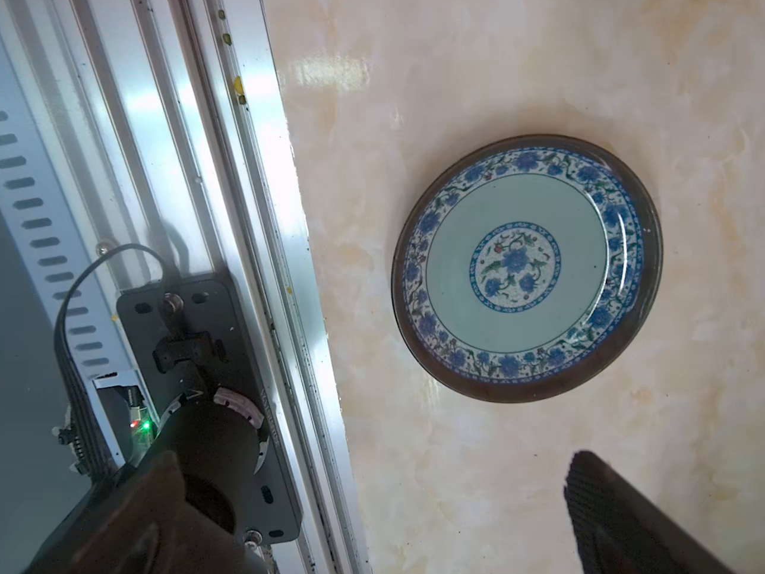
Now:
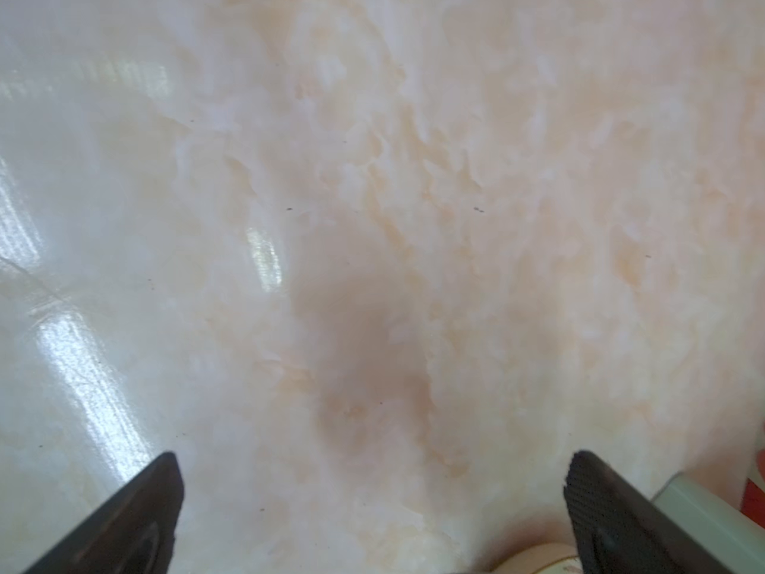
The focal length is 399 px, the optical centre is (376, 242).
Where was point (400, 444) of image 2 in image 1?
[671, 442]
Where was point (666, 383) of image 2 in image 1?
out of view
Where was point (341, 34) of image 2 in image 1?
[734, 36]
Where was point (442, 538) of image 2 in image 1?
hidden
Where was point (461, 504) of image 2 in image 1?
[714, 531]
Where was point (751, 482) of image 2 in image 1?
out of view
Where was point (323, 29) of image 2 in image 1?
[719, 32]
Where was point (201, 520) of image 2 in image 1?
[488, 443]
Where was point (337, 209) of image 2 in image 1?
[681, 199]
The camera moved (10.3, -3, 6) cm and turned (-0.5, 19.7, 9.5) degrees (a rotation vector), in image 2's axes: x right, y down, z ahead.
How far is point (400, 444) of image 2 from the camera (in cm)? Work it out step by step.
Same point in image 1: (671, 442)
Lens distortion: small, but non-square pixels can throw off triangulation
Depth by eye ≈ 28.0 cm
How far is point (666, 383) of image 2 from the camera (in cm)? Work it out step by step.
Same point in image 1: out of view, so can't triangulate
Depth by eye ≈ 39.7 cm
